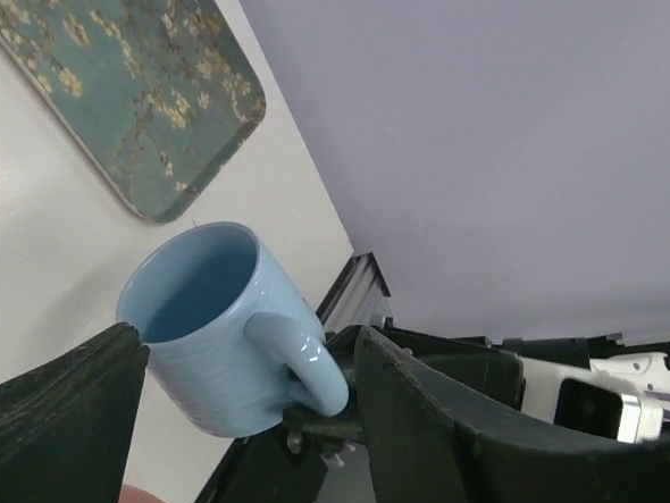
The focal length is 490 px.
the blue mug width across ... 84 millimetres
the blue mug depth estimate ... 238 millimetres
